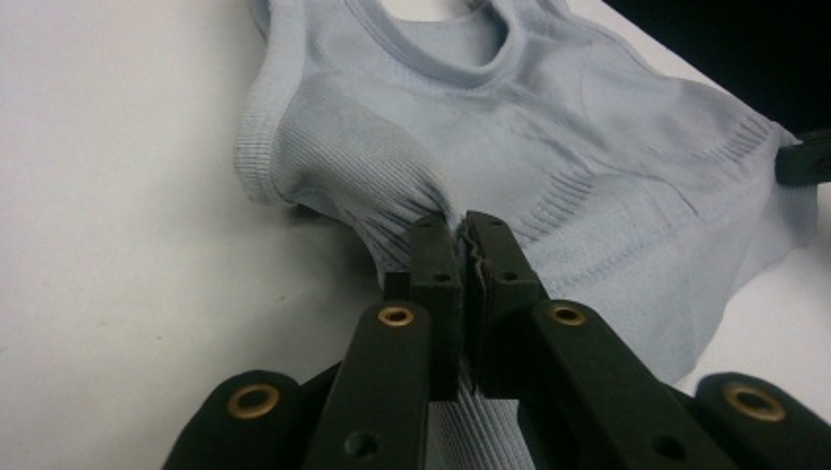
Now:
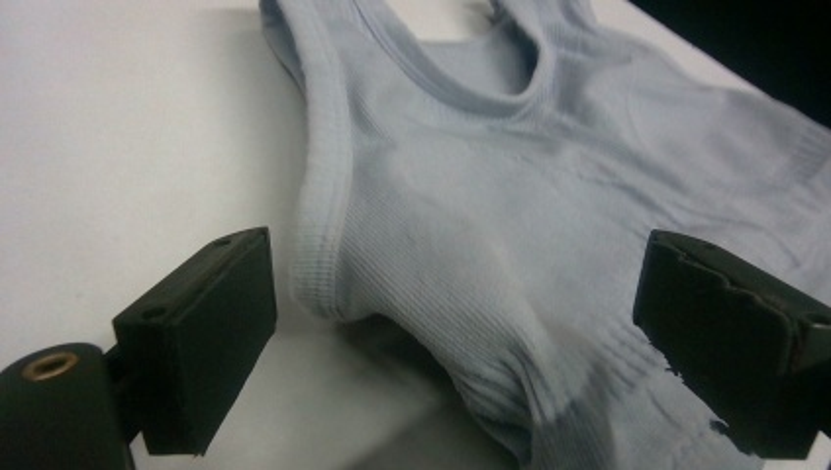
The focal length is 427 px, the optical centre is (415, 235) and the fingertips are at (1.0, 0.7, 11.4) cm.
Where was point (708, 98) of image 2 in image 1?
[664, 86]
